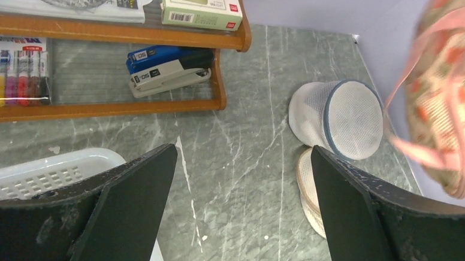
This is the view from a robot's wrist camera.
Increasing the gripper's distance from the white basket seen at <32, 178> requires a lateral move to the right.
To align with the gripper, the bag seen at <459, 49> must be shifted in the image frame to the left.
